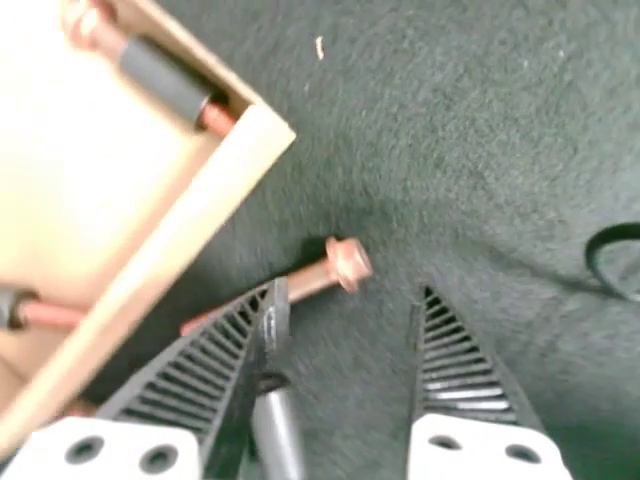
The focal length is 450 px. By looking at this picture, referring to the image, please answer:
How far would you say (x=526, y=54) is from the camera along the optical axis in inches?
5.19

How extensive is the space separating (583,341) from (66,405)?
177 millimetres

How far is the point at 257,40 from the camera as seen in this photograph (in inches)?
5.49

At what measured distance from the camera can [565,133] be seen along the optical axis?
134 mm

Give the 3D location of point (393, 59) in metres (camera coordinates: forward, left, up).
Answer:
(0.136, -0.024, 0.053)

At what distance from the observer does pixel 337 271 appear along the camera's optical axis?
0.14m

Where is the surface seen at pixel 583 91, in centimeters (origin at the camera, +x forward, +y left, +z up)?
(13.1, -7.8, 4.1)

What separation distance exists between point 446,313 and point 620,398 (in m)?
0.08

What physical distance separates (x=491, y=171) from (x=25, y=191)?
163 mm

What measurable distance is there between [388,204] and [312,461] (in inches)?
3.62

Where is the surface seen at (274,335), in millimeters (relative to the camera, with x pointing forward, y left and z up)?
(115, 10, -25)

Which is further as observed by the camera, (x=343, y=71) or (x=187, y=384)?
(x=343, y=71)

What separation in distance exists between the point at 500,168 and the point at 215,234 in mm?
93

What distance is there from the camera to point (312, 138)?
14.3cm

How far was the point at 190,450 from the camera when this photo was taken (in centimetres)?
6.8

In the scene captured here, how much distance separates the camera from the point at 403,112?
0.453 feet

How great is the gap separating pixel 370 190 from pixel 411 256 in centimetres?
2.5

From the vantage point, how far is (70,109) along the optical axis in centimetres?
16.3

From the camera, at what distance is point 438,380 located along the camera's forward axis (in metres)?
0.09

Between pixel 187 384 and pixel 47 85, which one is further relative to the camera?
pixel 47 85

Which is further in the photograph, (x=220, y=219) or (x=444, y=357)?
(x=220, y=219)
